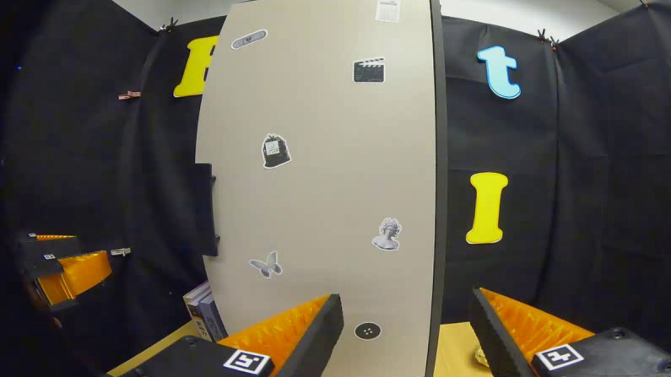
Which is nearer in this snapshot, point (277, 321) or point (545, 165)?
point (277, 321)

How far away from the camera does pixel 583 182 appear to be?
0.626 meters

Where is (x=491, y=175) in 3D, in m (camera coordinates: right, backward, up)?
(0.549, -0.844, 0.047)

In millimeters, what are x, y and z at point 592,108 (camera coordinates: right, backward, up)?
(842, -565, 305)

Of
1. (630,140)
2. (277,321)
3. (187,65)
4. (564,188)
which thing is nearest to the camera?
(277,321)

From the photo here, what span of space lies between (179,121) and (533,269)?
1547mm

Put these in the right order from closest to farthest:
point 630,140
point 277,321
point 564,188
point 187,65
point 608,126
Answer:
1. point 277,321
2. point 630,140
3. point 608,126
4. point 564,188
5. point 187,65

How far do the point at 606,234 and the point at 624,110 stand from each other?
448mm

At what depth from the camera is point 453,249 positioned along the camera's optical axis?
897 mm

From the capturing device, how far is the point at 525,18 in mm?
822

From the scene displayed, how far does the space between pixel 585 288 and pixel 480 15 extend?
1.357 m

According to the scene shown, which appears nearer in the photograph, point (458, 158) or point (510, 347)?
point (510, 347)

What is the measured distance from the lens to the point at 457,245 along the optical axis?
2.927ft

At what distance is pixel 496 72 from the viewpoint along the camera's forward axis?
802mm

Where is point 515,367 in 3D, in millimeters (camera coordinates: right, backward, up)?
(53, -56, -70)

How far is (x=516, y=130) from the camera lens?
2.661 feet

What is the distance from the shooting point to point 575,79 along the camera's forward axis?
0.634 meters

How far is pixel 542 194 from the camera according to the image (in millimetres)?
804

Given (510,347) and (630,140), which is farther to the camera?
(630,140)

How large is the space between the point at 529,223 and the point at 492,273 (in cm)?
26.9

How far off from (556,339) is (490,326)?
33 millimetres

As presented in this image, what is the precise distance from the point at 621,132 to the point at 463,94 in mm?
580

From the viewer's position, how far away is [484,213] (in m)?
0.862
